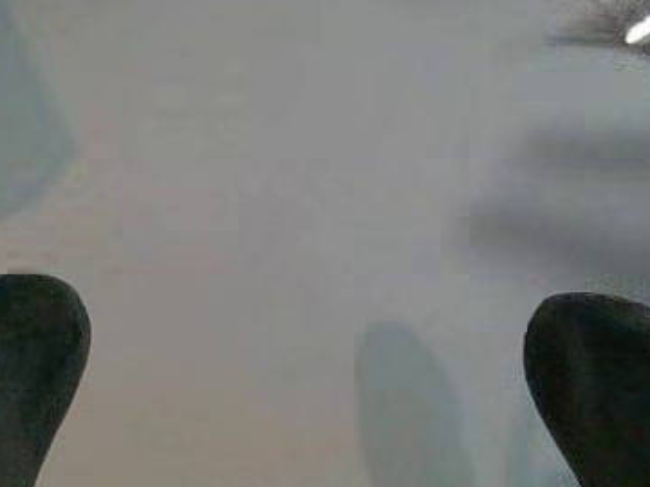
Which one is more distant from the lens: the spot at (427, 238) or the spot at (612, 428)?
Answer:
the spot at (427, 238)
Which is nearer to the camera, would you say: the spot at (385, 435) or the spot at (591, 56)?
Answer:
Should be the spot at (385, 435).
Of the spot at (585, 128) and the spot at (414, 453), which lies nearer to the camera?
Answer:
the spot at (414, 453)
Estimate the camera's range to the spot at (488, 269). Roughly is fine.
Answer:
Around 210 mm.
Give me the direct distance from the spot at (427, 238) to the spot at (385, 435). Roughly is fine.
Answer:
approx 67 mm
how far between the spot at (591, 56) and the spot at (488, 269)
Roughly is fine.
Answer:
Around 97 mm.
